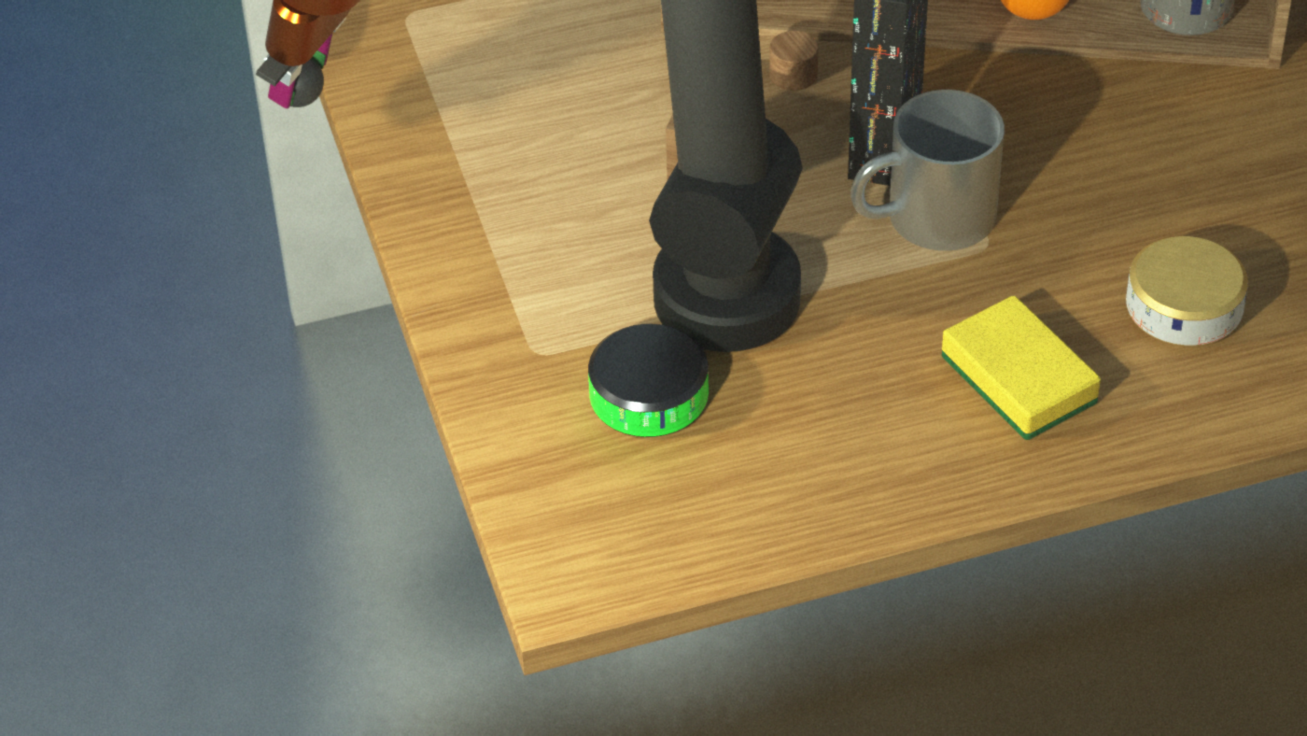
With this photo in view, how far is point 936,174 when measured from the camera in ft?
7.17

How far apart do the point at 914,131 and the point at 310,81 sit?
451 millimetres

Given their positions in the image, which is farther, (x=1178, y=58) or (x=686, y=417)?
(x=1178, y=58)

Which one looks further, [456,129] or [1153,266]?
[456,129]

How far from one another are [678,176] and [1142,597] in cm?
91.1

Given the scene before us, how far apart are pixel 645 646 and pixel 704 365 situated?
0.72 m

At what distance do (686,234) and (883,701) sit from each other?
0.77m

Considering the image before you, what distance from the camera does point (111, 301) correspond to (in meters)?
3.11

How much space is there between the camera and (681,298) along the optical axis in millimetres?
2167

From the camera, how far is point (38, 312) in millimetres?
3099

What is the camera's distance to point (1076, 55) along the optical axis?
238.7 cm

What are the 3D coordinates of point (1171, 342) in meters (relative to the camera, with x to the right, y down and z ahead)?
(0.373, -0.019, 2.167)

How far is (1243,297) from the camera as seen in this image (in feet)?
7.09

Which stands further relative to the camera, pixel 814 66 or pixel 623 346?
pixel 814 66

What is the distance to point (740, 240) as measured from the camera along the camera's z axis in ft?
6.86

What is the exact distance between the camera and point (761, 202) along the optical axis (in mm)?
2093

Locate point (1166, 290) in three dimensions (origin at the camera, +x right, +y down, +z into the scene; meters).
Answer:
(0.369, -0.055, 2.161)
